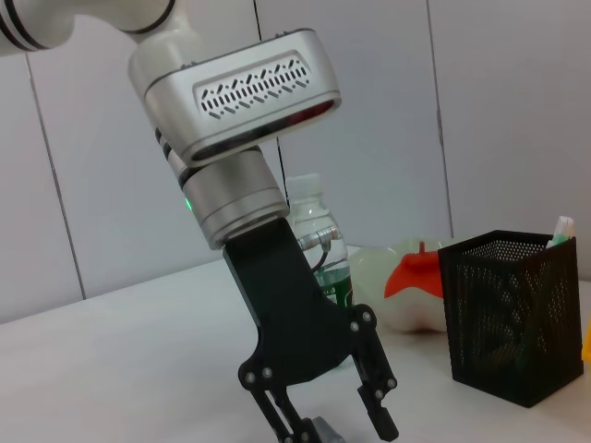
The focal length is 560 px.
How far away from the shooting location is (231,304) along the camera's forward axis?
74.9 cm

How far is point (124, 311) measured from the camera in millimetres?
795

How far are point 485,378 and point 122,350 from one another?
0.409m

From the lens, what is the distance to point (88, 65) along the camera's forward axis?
2.876ft

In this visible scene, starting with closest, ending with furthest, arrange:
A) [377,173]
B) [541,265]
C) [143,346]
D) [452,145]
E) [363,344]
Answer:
[363,344], [541,265], [143,346], [452,145], [377,173]

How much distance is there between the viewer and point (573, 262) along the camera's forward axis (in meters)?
0.416

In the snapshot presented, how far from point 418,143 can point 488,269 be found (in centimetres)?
41.3

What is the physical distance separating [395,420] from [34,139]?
0.701m

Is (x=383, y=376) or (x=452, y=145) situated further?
(x=452, y=145)

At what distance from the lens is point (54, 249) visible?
0.887 meters

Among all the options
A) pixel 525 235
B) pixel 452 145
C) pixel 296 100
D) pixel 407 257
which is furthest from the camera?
pixel 452 145

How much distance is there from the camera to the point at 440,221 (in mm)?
787

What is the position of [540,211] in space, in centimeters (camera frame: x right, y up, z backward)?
(27.7, 1.3, -65.5)

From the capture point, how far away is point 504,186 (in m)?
0.686

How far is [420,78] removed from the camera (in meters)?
0.752

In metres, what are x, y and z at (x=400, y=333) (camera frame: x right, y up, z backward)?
(0.099, -0.112, -0.565)

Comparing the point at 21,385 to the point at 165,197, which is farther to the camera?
the point at 165,197

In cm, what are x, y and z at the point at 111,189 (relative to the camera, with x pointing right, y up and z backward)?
(-31.1, 5.4, -91.7)

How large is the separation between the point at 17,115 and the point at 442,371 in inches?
27.97

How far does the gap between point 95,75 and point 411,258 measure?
1.963 ft

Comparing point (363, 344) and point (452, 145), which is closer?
point (363, 344)

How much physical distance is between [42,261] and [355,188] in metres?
0.506

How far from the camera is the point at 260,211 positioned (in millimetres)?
315
